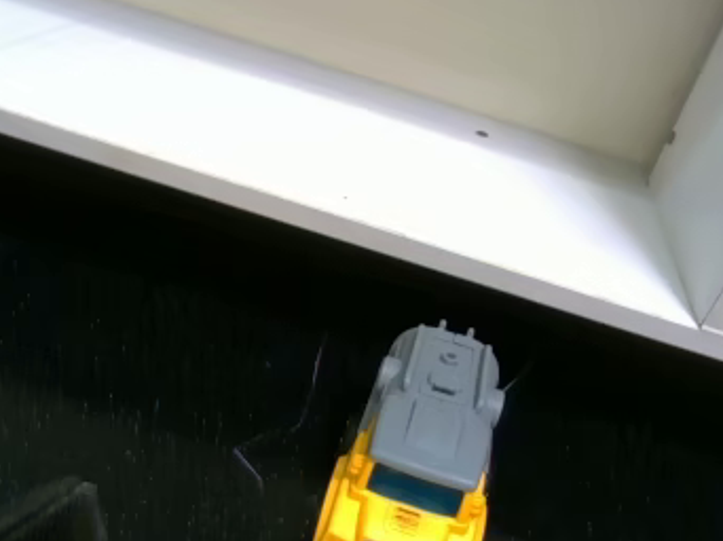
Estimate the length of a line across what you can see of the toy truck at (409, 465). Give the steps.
Actual size ~ 5.0 cm
Edges: (350, 447), (483, 489)
Apparent size = sqrt((483 - 350)**2 + (489 - 447)**2) = 139 px
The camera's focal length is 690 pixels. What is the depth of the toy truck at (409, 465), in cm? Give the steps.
Depth = focal length * actual size / apparent size = 690 * 5.0 / 139 = 24.8 cm
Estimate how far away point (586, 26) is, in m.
0.414
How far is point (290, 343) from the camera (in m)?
0.368
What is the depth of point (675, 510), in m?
0.337
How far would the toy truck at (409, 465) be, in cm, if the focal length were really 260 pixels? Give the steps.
Depth = focal length * actual size / apparent size = 260 * 5.0 / 139 = 9.4 cm
